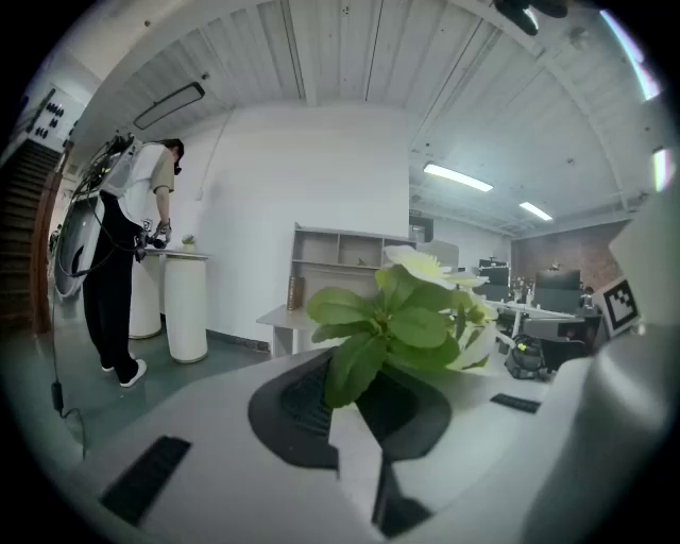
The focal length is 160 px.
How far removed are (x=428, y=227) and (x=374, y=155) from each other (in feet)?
10.379

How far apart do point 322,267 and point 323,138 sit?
117.4 cm

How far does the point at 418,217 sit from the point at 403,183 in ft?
9.328

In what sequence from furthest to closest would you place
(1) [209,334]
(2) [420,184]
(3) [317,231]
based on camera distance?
(2) [420,184]
(1) [209,334]
(3) [317,231]

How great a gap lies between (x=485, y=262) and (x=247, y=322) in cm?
534.2

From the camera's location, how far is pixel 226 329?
116.8 cm

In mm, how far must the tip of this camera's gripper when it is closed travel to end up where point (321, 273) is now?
1089

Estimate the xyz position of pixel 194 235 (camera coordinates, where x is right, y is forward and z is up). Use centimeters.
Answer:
(-134.5, 115.2, 33.4)

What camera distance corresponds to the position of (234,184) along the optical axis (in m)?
1.170

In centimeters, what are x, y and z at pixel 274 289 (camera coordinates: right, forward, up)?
(-51.8, 118.5, -13.9)

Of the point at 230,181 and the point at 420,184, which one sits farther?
the point at 420,184

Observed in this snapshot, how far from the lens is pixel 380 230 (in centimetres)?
121.9

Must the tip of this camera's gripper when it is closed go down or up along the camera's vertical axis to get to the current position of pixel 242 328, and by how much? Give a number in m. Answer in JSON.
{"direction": "down", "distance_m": 0.425}

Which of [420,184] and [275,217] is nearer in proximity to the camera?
[275,217]

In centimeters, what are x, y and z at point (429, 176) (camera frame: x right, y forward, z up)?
(159.3, 244.4, 171.7)

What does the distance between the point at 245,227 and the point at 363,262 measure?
3.239 feet

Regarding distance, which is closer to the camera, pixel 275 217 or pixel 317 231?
pixel 317 231

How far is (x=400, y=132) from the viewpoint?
1.233 meters

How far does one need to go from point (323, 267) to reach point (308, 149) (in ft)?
3.472

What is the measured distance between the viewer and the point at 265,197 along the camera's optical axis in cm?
118.2

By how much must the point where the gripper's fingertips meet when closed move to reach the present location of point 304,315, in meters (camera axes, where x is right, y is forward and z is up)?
(-0.237, 0.847, -0.215)

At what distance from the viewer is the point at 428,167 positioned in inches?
66.91

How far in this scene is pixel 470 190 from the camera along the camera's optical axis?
101.21 inches

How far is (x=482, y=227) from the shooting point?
147.22 inches

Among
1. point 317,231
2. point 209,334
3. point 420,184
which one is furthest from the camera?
point 420,184

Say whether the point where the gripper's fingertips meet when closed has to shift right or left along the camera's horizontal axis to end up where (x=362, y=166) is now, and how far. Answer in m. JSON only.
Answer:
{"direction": "right", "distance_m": 0.172}

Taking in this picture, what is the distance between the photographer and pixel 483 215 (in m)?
3.298
